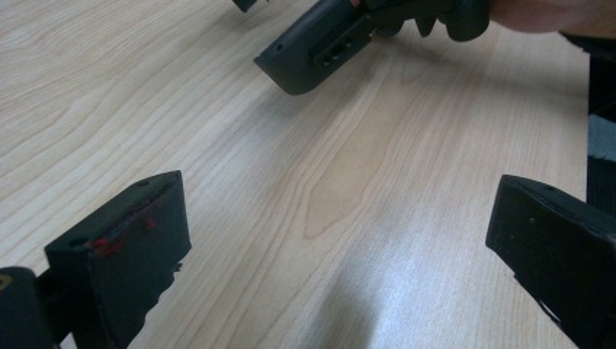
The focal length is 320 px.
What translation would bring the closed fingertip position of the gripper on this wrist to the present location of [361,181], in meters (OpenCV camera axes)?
(0.017, -0.004, 0.048)

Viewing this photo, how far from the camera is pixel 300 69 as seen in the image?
119 mm

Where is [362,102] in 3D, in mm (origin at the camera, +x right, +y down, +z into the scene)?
(33, -44, 193)

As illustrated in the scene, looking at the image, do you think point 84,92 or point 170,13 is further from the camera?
point 170,13

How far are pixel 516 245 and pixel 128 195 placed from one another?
9.5 cm

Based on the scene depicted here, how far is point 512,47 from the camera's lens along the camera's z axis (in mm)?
261

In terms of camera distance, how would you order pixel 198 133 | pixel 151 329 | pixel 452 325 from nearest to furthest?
pixel 151 329, pixel 452 325, pixel 198 133

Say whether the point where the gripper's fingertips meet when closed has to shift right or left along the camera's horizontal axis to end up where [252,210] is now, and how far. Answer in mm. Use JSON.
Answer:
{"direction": "left", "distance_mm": 35}

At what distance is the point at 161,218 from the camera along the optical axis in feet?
0.24

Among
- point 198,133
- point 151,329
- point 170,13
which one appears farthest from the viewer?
point 170,13

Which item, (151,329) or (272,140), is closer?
(151,329)

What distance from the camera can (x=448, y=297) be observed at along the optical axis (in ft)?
0.45

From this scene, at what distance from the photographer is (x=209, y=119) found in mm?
164

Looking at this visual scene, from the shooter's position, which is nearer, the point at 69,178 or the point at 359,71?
the point at 69,178

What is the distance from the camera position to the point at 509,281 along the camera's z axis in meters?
0.15

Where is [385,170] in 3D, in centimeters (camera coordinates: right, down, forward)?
(4.1, -0.2, 16.8)

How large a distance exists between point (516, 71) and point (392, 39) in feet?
0.33

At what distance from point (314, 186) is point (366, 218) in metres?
0.03

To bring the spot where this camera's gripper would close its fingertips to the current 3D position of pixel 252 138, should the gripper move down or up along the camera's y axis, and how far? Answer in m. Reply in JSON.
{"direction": "up", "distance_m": 0.026}

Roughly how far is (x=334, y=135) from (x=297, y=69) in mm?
62

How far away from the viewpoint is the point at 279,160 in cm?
15.9

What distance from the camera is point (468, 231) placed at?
15.7 cm

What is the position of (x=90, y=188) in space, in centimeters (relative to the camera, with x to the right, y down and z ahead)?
(-9.2, 0.6, 13.3)

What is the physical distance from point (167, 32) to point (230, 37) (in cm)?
3.8

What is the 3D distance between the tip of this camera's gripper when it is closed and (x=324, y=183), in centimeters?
4.3

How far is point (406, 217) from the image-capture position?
155 millimetres

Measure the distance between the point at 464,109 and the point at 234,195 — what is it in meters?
0.16
